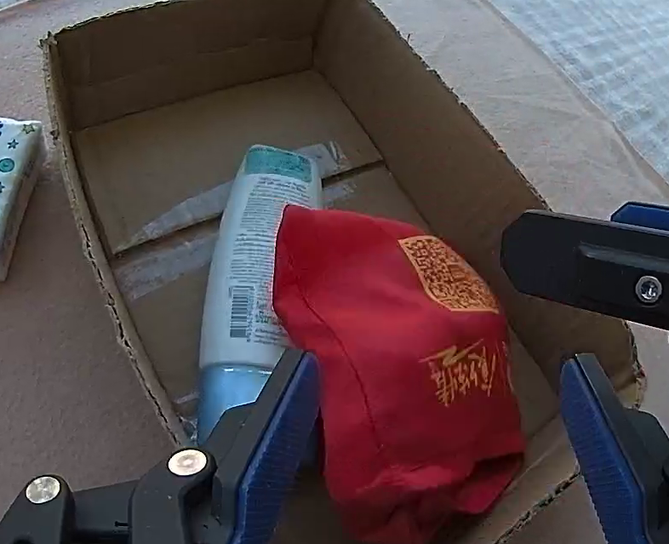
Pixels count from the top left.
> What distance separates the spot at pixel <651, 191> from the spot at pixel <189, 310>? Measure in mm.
approx 328 millimetres
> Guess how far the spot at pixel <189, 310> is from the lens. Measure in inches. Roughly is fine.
Depth: 9 inches.
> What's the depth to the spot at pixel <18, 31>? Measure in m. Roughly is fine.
Depth: 0.27 metres.
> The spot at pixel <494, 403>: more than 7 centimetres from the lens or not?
yep
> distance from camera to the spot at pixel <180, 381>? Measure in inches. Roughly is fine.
8 inches from the camera.
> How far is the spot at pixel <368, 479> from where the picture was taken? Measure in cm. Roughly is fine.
15 centimetres from the camera.
